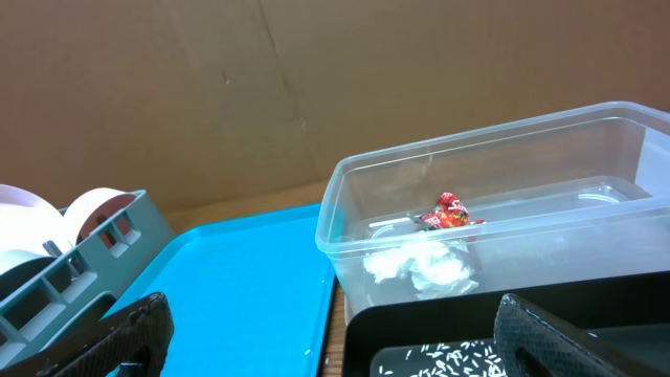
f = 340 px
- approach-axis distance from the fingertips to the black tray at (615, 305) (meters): 0.12
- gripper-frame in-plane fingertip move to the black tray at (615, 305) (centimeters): right by 21 and down by 11
